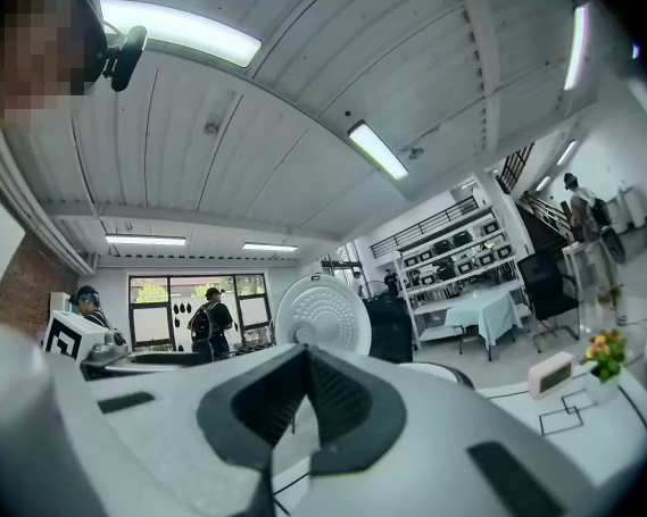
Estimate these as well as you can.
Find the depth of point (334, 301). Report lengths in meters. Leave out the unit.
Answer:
0.43
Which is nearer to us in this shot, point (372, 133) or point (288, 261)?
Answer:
point (372, 133)
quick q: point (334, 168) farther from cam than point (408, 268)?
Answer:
no
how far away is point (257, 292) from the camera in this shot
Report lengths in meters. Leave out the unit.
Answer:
4.45
